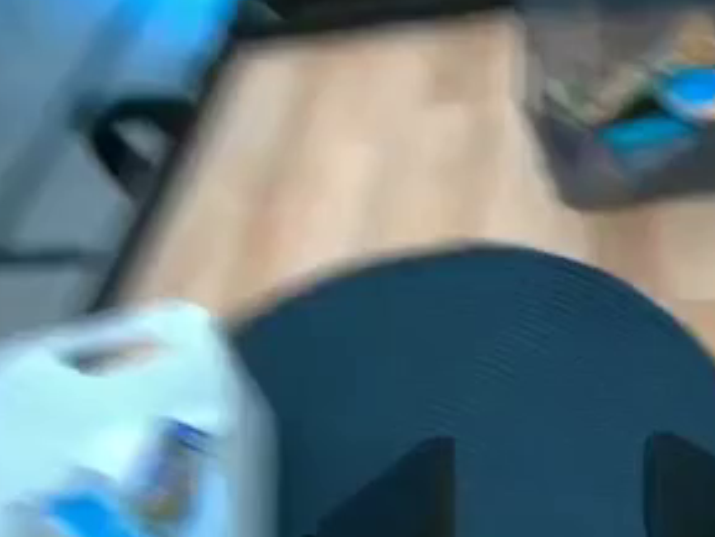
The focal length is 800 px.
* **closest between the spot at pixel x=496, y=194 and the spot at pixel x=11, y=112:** the spot at pixel x=496, y=194
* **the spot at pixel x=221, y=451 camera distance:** 43.3 cm
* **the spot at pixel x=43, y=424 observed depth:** 47.3 cm
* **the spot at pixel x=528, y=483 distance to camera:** 38.4 cm
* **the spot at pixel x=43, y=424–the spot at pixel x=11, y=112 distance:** 252.0 cm
